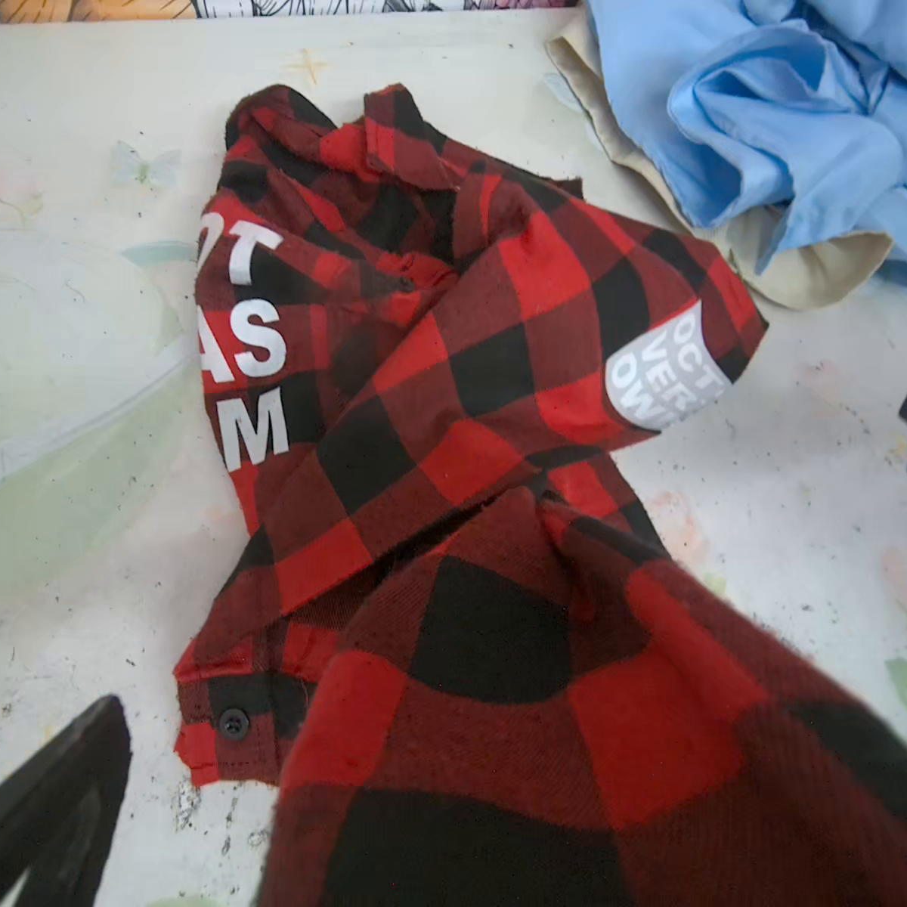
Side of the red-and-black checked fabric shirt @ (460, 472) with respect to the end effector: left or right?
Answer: right
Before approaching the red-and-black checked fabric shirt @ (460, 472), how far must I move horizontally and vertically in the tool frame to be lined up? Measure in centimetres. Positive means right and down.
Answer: 3.5, 2.2
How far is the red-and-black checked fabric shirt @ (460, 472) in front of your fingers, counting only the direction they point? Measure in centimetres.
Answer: 12.7
